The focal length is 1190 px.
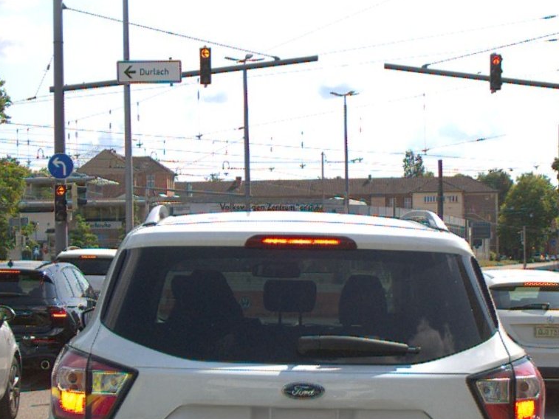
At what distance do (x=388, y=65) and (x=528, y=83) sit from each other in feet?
11.1

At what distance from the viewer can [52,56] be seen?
2790 cm

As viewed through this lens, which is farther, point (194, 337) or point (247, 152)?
point (247, 152)

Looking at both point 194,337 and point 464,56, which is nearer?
point 194,337

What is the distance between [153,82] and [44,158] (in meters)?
3.02

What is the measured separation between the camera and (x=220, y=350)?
3.57 m

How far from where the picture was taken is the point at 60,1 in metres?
27.8

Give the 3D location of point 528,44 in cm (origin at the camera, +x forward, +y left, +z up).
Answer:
(3012, -620, 393)

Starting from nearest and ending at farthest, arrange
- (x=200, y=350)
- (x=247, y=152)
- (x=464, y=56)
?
(x=200, y=350) < (x=464, y=56) < (x=247, y=152)

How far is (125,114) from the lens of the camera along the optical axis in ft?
115

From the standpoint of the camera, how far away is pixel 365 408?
3541mm

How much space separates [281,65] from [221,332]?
24861 mm

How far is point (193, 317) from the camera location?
368cm

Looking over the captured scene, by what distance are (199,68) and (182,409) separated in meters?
24.7

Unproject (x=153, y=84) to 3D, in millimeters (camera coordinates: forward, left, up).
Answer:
(27916, 2954, 2777)

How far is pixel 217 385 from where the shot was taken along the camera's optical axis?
11.7 feet

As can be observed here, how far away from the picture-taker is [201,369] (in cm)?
357

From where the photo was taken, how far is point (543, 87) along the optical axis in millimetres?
28937

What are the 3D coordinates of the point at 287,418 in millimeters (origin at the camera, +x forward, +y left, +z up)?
(3546, -23, -597)

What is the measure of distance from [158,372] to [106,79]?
2460 cm

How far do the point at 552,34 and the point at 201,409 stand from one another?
87.5ft

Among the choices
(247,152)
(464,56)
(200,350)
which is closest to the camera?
(200,350)
